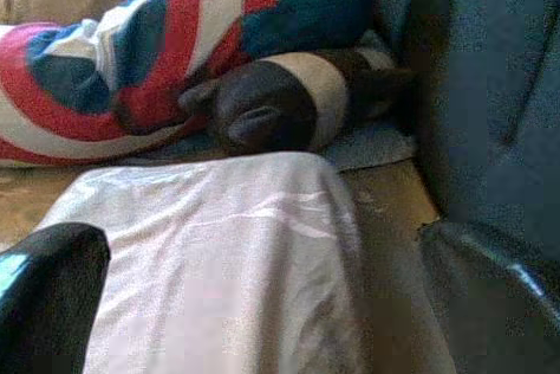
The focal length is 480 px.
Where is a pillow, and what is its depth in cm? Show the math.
Position in the image: (32, 94)
Edges: (118, 7), (143, 148)
Apparent size = sqrt((143 - 118)**2 + (148 - 7)**2) = 143 px
Physical size ~ 19.9 cm
Depth = focal length * physical size / apparent size = 480 * 19.9 / 143 = 66.8 cm
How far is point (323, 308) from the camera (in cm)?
37.7
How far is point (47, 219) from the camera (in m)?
0.542
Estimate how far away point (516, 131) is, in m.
0.415
